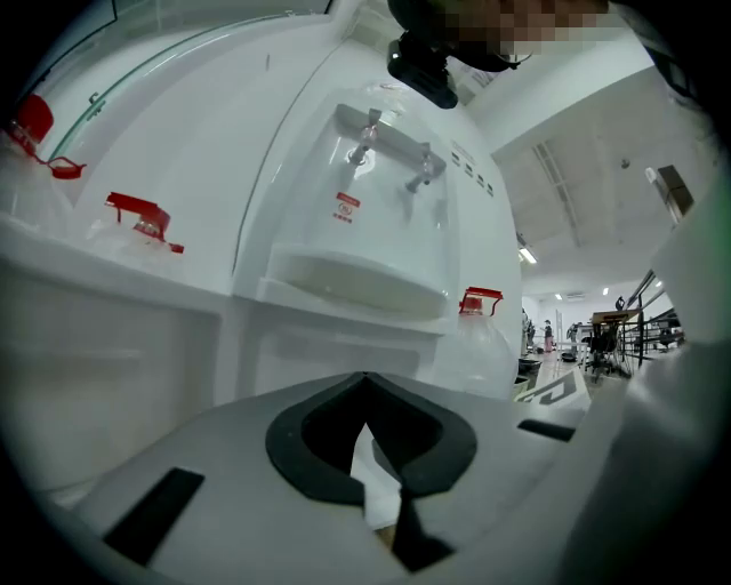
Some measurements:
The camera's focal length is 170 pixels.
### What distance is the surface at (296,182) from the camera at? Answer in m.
0.17

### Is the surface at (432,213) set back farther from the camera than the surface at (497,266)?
no

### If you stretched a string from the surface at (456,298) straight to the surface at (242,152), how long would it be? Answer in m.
0.64

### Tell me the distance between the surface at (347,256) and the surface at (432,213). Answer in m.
0.23

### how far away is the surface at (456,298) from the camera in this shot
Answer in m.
0.25

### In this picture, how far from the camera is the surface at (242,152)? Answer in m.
0.35

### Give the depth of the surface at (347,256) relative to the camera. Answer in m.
0.15

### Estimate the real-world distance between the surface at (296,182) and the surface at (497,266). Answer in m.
1.06

